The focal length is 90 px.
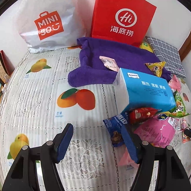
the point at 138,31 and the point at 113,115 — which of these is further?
the point at 138,31

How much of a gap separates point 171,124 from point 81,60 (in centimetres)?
24.2

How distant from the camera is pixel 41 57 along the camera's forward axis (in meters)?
0.262

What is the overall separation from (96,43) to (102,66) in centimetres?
12.9

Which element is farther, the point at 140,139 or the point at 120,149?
the point at 120,149

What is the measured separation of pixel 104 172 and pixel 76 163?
0.174 feet

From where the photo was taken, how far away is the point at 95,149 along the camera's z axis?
0.459 feet

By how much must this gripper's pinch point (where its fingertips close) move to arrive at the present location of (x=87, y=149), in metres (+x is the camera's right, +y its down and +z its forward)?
(-0.016, 0.049, 0.010)

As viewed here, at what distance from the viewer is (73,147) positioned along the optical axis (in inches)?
5.36

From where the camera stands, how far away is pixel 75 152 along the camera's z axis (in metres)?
0.131

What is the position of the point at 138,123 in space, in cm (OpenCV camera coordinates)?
(8.2, 5.3, 15.2)

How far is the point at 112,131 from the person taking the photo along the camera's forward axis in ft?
0.476

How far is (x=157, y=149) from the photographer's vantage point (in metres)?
0.060

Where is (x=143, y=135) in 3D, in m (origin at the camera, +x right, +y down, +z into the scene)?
(0.087, 0.070, 0.135)

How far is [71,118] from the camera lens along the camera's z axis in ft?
0.542

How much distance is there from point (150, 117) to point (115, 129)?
0.218 feet

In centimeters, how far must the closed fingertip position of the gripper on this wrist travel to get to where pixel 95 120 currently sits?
4.3

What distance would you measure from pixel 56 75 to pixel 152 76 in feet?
0.802

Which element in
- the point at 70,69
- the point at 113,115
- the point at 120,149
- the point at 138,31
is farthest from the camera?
the point at 138,31

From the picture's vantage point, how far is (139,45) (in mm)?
340

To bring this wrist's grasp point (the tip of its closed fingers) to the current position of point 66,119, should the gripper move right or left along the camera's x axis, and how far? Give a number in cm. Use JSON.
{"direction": "left", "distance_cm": 5.9}

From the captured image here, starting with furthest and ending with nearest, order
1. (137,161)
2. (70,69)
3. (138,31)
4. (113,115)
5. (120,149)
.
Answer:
(138,31) → (70,69) → (113,115) → (120,149) → (137,161)

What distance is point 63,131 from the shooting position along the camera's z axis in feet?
0.295

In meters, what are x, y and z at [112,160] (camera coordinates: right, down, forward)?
(0.031, 0.115, 0.129)

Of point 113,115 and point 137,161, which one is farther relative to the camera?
point 113,115

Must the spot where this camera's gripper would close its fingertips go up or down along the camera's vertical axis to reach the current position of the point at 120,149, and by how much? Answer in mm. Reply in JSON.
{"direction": "down", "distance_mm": 56}

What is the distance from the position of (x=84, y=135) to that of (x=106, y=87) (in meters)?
0.123
